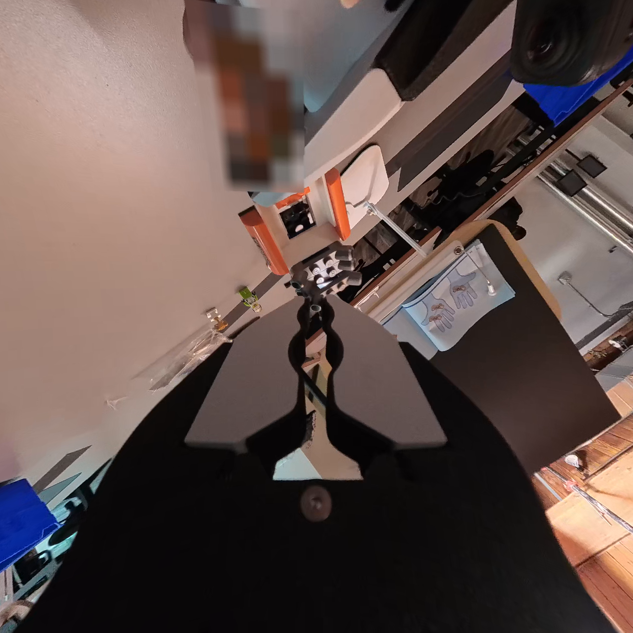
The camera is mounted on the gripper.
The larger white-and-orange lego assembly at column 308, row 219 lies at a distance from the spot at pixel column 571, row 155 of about 224.7 inches.
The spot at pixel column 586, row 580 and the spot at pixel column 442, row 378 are 148.8 inches apart.
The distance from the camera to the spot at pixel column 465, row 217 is 65.0 inches.
